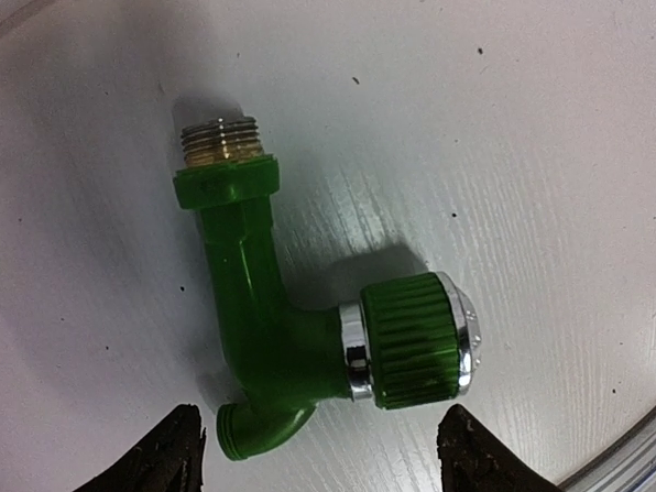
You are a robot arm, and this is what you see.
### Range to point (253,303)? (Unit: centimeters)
9.5 centimeters

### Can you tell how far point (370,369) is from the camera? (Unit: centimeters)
9.1 centimeters

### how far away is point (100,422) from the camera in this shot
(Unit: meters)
0.118 meters

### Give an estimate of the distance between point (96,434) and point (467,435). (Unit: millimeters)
136 millimeters

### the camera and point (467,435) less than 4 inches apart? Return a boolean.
true

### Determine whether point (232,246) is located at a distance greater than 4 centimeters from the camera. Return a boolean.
true

